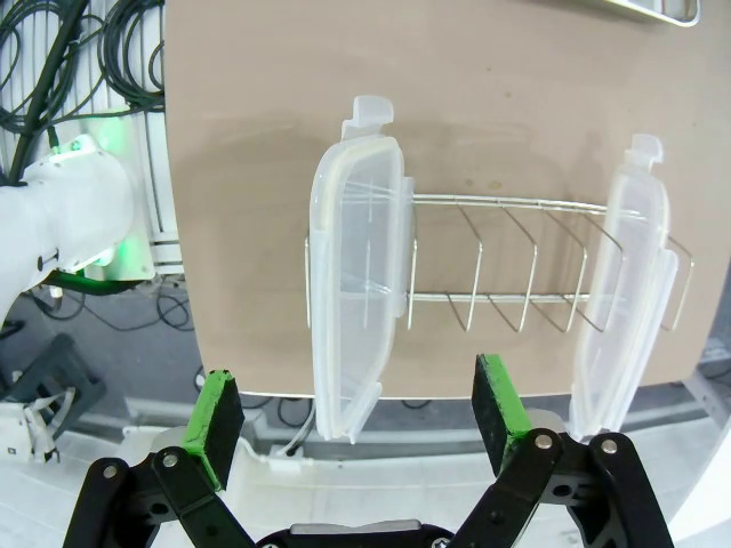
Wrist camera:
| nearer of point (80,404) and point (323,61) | point (323,61) |
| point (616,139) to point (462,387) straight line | 29cm |
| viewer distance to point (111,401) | 168cm |
